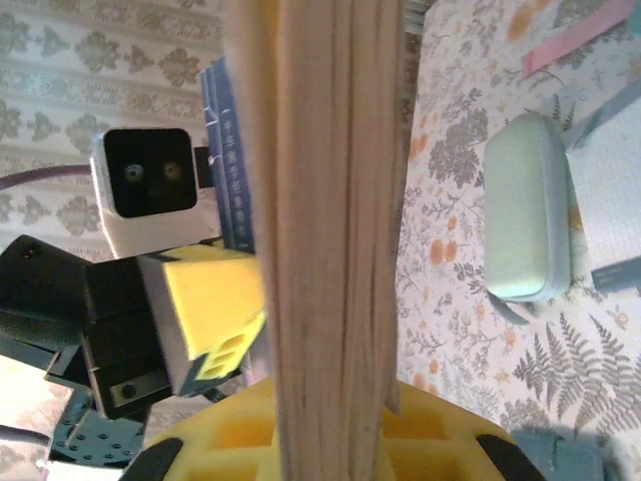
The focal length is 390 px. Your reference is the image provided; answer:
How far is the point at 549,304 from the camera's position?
0.36 metres

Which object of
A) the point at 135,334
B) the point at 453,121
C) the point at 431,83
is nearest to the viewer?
the point at 135,334

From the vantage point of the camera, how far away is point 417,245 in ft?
2.12

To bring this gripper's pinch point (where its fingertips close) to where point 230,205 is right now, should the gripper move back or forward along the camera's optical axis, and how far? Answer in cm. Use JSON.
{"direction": "forward", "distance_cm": 4.9}

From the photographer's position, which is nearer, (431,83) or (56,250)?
(56,250)

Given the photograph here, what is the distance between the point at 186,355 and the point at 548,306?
0.34 meters

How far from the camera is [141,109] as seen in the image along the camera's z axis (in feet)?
2.23

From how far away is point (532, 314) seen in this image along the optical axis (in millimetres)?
380

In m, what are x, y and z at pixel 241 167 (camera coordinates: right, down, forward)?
(-0.028, -0.025, 0.134)

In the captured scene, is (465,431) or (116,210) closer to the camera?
(465,431)

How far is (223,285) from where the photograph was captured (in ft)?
0.42

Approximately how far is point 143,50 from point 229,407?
766 mm

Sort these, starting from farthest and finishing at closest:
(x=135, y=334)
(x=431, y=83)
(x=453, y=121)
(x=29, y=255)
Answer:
(x=431, y=83) → (x=453, y=121) → (x=29, y=255) → (x=135, y=334)

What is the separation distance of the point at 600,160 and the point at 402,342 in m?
0.43

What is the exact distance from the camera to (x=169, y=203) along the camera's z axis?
19.2 cm

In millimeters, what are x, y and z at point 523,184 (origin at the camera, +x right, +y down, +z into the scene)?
(181, -50, 352)

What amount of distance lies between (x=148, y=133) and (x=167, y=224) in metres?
0.04

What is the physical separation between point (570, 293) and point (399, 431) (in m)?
0.34

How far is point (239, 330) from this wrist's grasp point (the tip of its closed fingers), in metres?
0.04

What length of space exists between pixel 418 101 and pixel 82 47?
0.59m

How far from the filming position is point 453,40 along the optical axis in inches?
23.45

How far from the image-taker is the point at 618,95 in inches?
12.23

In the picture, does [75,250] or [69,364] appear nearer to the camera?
[69,364]

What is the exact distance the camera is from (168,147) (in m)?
0.19

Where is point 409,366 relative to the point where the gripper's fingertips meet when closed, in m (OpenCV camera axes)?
(0.136, 0.167, 0.533)

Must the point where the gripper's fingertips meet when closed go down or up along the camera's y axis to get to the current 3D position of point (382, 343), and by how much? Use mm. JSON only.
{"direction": "up", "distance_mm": 21}

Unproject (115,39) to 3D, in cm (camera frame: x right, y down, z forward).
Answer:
(-35.9, -34.6, 66.7)
